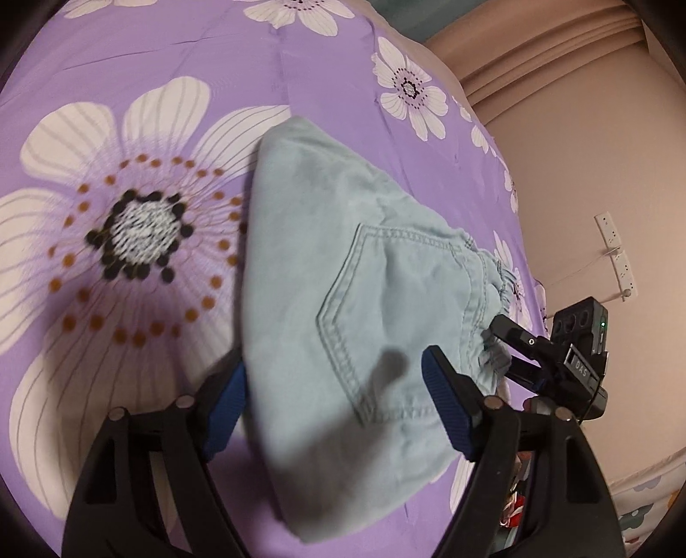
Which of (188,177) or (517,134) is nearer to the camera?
(188,177)

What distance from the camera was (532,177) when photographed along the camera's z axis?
1.082m

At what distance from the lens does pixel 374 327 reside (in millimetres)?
130

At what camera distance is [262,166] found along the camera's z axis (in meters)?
0.127

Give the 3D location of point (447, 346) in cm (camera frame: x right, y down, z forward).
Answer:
(6.6, 4.1, 15.7)

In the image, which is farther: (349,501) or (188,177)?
(188,177)

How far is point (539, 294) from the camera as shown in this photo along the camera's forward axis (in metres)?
0.618

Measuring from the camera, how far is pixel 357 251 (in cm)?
13.4

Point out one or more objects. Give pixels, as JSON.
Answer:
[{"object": "bedspread", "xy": [128, 64]}]

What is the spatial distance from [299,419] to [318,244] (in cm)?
7.9

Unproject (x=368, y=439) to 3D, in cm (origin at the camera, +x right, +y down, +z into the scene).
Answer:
(1.2, 7.5, 11.0)

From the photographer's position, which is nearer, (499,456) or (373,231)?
(499,456)

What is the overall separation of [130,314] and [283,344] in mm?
66

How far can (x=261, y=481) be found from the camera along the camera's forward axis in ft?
0.283

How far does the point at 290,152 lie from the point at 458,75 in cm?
153.3

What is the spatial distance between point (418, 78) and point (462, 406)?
591 millimetres

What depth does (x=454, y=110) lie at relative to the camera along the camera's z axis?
495 mm

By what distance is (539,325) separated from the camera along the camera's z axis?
0.529m
